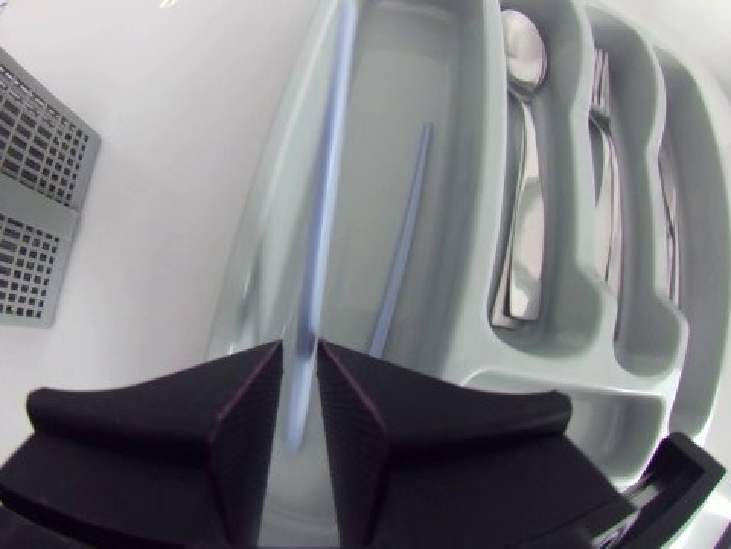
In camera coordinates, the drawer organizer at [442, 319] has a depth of 13 cm.
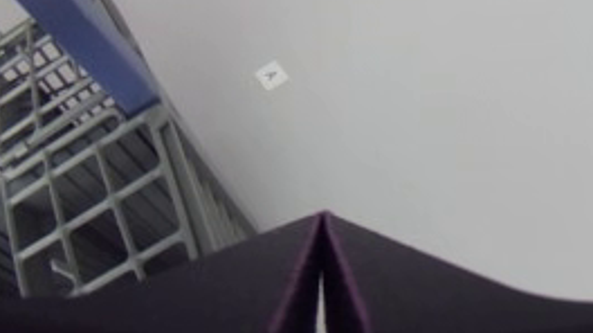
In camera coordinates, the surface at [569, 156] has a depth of 22 cm.
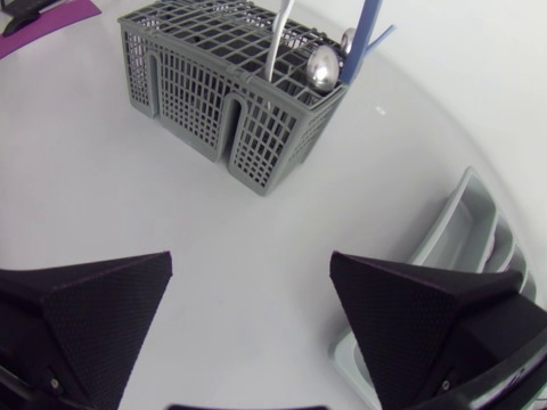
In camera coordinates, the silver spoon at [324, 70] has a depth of 16 cm.
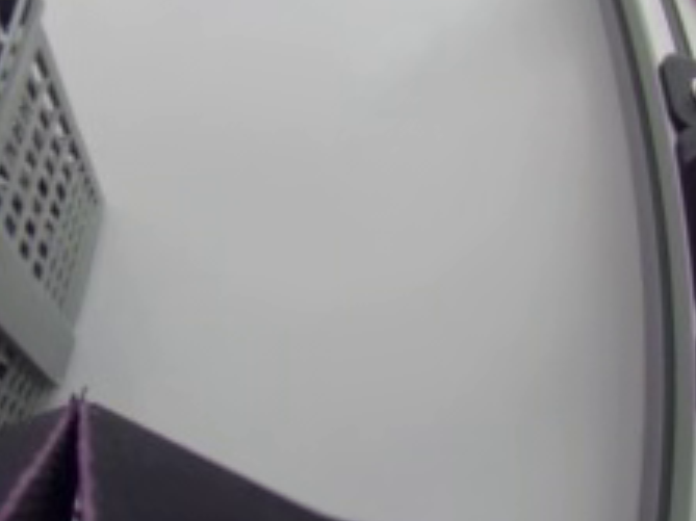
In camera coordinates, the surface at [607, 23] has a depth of 35 cm.
